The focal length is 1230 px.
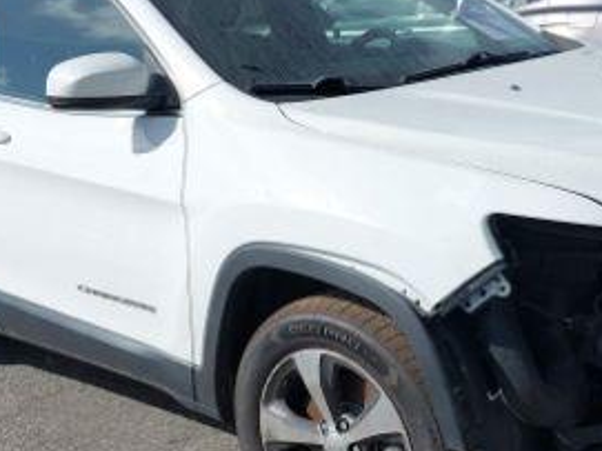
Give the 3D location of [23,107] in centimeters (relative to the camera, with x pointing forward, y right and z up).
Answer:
(417, -93, 39)

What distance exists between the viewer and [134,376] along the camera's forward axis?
3995 millimetres

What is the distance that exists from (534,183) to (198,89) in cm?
114

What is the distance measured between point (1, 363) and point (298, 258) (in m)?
2.50

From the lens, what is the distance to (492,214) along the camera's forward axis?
2931mm

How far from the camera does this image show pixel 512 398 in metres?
2.99

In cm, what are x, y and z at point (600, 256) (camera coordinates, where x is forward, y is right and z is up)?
(309, 75, -8)

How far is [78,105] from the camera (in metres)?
3.70

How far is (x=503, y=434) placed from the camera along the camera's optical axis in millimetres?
3036

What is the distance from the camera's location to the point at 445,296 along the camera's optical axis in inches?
116

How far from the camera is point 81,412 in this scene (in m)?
4.72

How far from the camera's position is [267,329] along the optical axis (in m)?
3.40

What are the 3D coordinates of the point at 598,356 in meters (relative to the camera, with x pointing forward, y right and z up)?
(3.06, 0.74, -0.33)

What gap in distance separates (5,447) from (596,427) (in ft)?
7.61

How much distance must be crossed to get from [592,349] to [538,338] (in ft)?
0.44

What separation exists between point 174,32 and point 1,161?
33.0 inches

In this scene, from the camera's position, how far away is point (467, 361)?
3011 millimetres

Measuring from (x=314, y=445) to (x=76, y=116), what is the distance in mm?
1333
